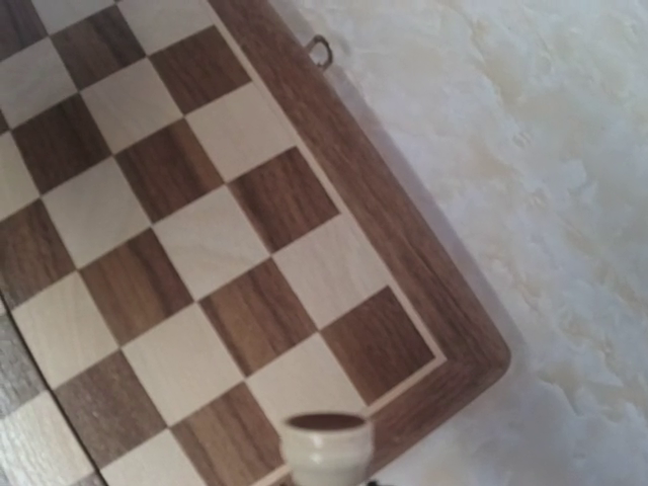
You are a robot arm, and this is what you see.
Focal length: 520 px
(1) Quick check: how far is the spot at pixel (x=155, y=468) from the spot at pixel (x=195, y=300) in mm? Digits only.
Solution: 57
(2) Estimate the camera's range to the spot at pixel (x=24, y=78). Give it in mm. Digits only.
Solution: 179
(3) Say the depth of the spot at pixel (x=107, y=415). Give it in mm. Digits only.
Solution: 158
(4) How far away from the viewer does the spot at pixel (x=149, y=429) sit in mm? Digits only.
Solution: 159
(5) How far apart are the spot at pixel (x=149, y=429) and the spot at pixel (x=107, y=415) in real space, point to point in mm? Digits only.
Solution: 15
(6) What's the z-distance of the spot at pixel (x=70, y=122) from the camera in mm? Digits only.
Solution: 178
(7) Please tell me the depth of the spot at pixel (x=195, y=300) as seen from the camera. Give it in mm. Digits only.
Solution: 171
